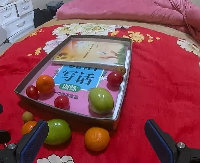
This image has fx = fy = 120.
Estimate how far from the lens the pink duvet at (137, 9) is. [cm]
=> 61.2 cm.
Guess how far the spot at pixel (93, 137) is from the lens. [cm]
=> 15.5 cm.
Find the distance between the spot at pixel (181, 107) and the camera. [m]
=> 0.194 m.
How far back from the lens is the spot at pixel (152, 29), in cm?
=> 54.0 cm.
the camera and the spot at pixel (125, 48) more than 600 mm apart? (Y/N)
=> N.
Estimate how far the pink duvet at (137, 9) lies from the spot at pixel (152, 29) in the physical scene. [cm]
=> 18.9 cm.
